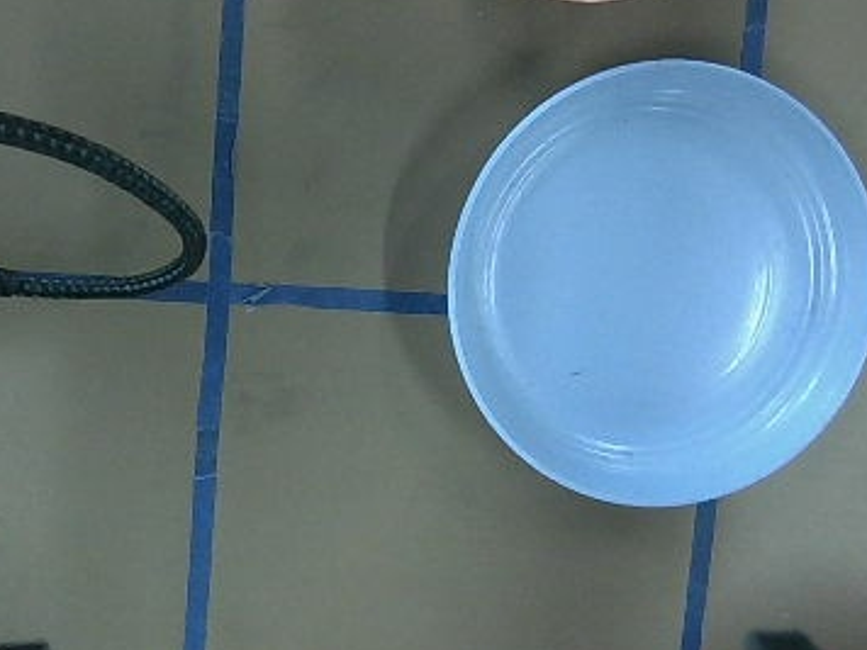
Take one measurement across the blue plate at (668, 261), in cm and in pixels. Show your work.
True size ≈ 20.1 cm
Edge pixels: (664, 62), (664, 505)
Size in pixels = 505 - 62 = 443 px
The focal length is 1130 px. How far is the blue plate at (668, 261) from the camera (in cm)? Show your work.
Distance = focal length × true size / size in pixels = 1130 × 20.1 / 443 = 51.3 cm
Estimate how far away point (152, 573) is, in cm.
51.7
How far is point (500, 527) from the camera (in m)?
0.53
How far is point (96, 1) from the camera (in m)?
0.49
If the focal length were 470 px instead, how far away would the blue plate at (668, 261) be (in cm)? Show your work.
Distance = focal length × true size / size in pixels = 470 × 20.1 / 443 = 21.3 cm
